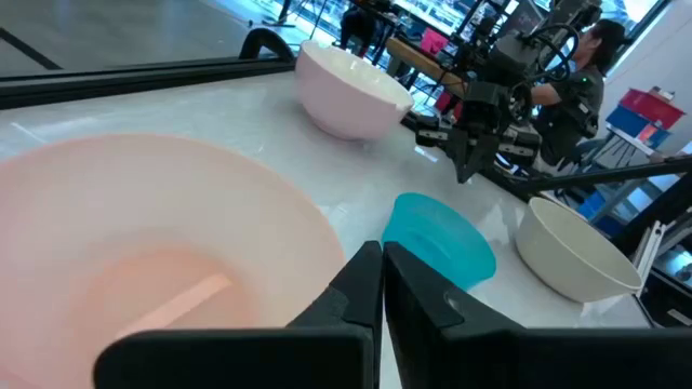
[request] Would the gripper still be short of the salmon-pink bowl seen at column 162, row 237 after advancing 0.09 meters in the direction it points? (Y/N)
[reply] Y
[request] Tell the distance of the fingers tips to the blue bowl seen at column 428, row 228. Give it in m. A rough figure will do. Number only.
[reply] 0.33
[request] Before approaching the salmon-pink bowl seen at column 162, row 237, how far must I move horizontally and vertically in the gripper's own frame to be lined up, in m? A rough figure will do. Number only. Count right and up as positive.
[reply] [-0.15, -0.06]
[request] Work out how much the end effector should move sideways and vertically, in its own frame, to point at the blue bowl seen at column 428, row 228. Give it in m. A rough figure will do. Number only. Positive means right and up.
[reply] [0.09, -0.12]
